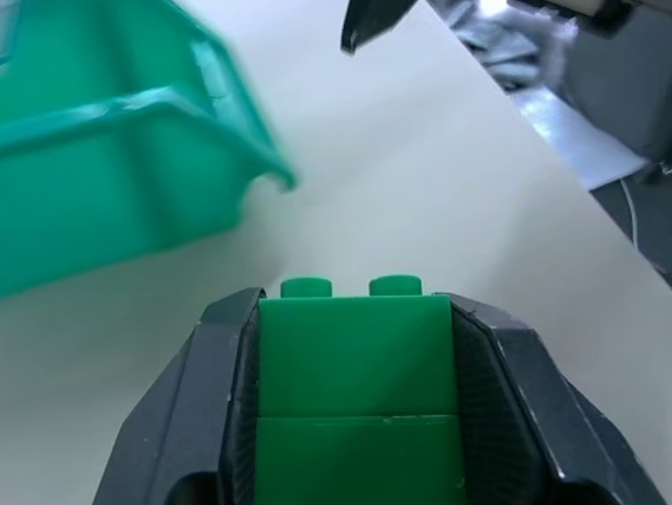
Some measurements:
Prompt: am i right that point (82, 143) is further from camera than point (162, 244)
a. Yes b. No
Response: b.

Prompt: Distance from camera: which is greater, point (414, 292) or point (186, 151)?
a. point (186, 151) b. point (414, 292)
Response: a.

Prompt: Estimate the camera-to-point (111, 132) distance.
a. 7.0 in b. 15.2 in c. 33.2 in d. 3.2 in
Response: a.

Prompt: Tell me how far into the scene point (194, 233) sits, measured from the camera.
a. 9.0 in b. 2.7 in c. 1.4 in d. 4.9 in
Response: a.

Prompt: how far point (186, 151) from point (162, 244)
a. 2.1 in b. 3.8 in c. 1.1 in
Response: a.

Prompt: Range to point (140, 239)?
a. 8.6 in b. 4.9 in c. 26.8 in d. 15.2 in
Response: a.

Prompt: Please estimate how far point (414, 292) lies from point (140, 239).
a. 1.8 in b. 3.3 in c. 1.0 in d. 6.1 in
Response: d.

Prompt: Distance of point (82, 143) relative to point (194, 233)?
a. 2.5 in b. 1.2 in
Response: a.

